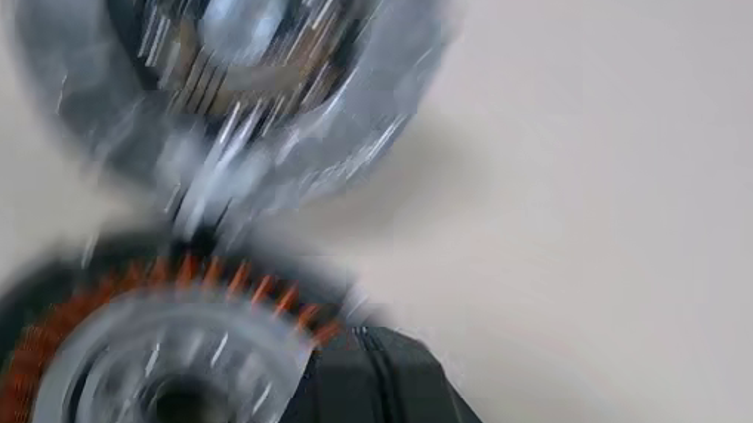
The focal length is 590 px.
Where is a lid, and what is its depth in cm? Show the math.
Location: (234, 68)
Endpoints: (30, 80), (429, 80)
Span in pixels = 429 - 30 = 399 px
Physical span: about 8.8 cm
Depth = focal length * physical span / span in pixels = 590 * 8.8 / 399 = 13.0 cm
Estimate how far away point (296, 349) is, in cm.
13.0
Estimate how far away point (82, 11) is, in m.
0.114
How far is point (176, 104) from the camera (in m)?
0.129
